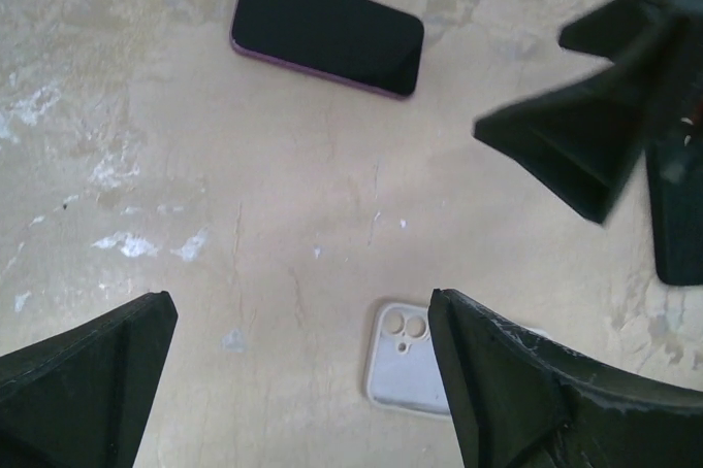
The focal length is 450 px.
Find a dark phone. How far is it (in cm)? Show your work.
Pixel: (308, 27)
Edge pixels: (237, 5), (419, 58)
Span in pixels = √((419 - 237)² + (58 - 5)²) = 190 px
True span ≈ 14.3 cm
Depth = focal length × true span / span in pixels = 450 × 14.3 / 190 = 33.9 cm
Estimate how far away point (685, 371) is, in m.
0.40
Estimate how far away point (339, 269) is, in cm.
32.5
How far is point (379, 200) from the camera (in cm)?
33.7
